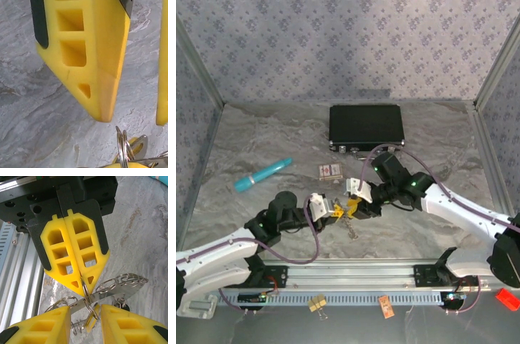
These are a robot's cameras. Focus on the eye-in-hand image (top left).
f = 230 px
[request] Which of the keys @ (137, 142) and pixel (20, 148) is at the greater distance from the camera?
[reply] pixel (20, 148)
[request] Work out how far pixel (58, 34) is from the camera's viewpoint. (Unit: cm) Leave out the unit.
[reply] 8.9
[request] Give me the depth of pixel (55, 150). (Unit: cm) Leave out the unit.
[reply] 28.7
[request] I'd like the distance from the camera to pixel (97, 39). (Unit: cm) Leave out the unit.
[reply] 8.6
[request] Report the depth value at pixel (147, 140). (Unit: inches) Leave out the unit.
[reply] 10.3
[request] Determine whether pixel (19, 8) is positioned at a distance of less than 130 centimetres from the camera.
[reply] yes
